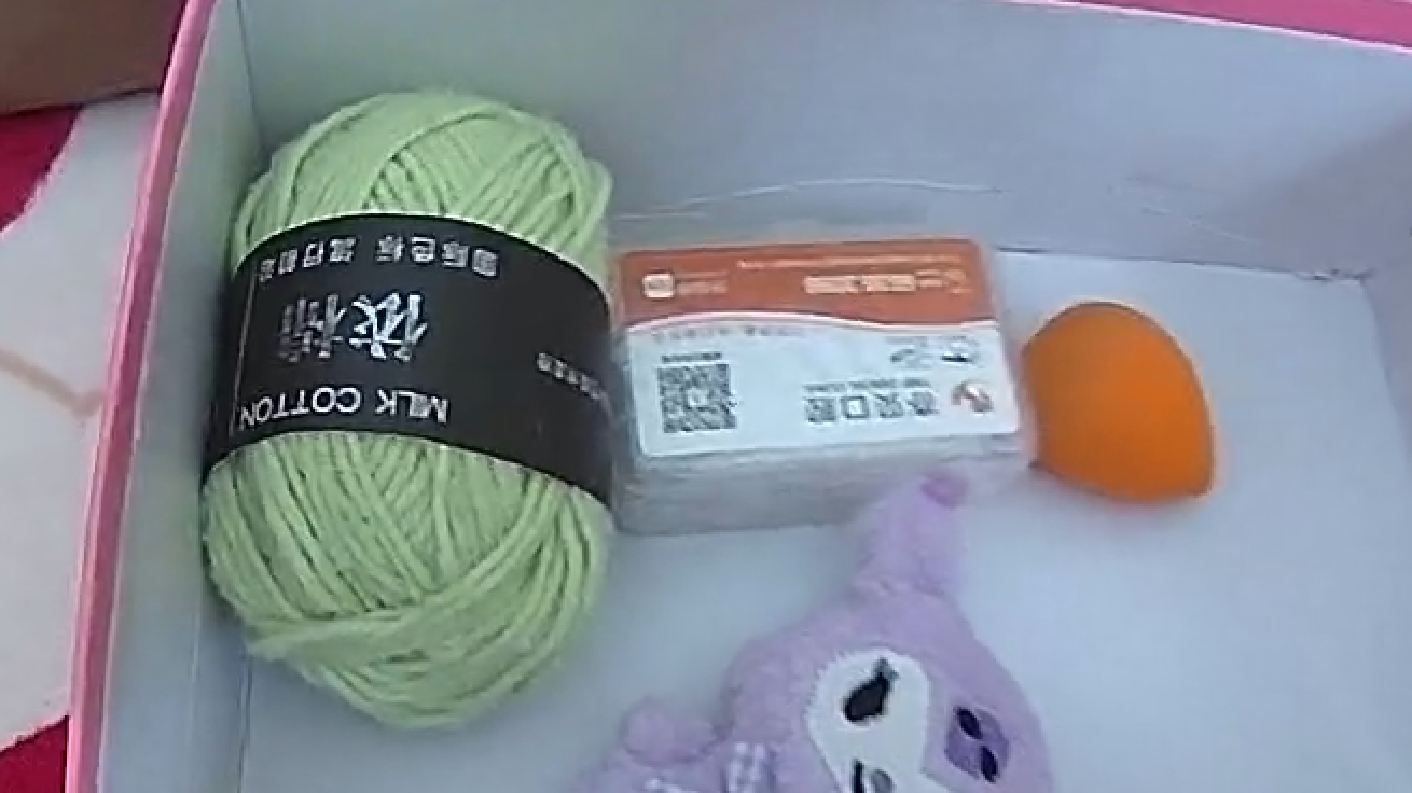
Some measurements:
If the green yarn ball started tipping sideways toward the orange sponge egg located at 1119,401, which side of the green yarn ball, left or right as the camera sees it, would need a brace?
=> right
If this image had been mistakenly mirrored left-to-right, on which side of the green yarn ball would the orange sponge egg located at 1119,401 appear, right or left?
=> left
